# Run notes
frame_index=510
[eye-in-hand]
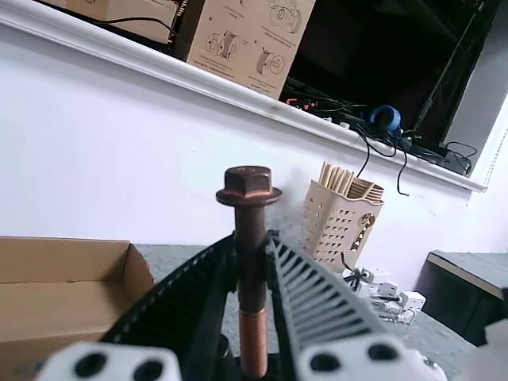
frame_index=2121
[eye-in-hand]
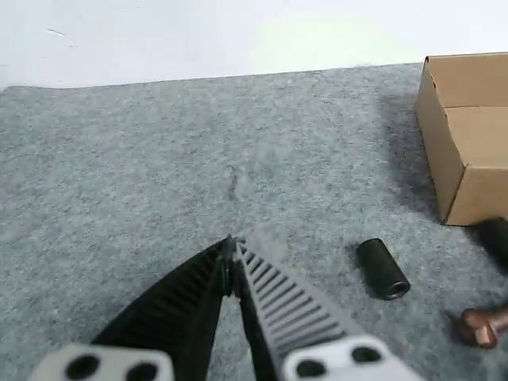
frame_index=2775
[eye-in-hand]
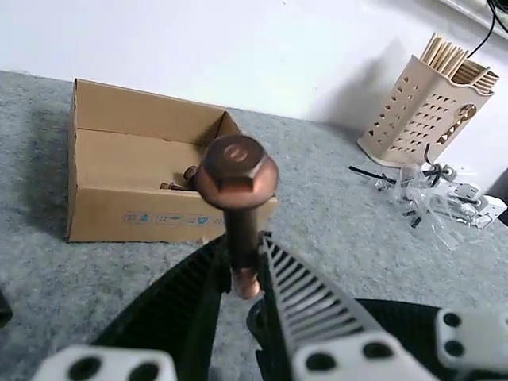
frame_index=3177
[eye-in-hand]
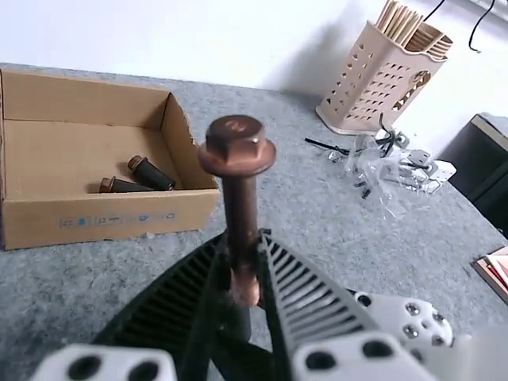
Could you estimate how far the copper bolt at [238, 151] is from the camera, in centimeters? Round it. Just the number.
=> 9
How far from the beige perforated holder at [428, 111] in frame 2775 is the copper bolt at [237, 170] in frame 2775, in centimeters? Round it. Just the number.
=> 53
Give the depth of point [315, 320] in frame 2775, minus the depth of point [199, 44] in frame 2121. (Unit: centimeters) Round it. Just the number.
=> -36
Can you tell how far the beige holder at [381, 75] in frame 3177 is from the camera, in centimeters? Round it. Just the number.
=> 52
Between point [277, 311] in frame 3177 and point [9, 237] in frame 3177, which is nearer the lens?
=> point [277, 311] in frame 3177
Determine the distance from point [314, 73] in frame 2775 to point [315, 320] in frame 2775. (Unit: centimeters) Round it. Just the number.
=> 51
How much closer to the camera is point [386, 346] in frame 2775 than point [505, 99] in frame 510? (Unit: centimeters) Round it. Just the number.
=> 97
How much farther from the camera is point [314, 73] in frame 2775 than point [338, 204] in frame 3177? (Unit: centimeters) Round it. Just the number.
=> 10
